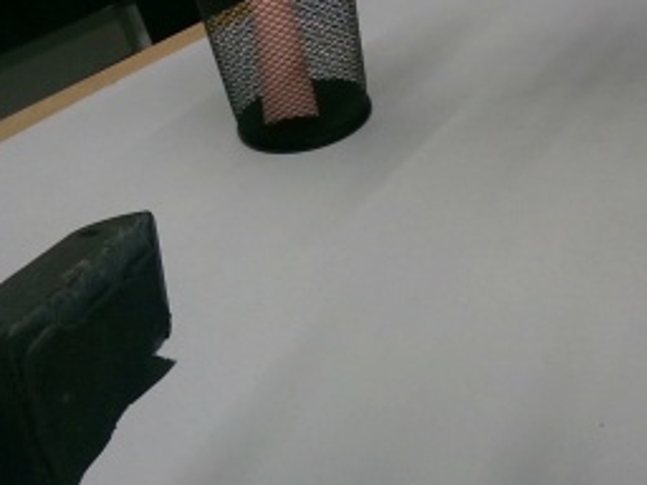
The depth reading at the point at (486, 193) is twenty-five centimetres.
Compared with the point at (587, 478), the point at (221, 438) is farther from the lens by four centimetres.
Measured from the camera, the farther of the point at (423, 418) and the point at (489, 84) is the point at (489, 84).
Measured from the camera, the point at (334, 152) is thirty-one centimetres away.
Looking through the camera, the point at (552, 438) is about fifteen centimetres away.
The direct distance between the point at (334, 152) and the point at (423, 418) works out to eighteen centimetres.
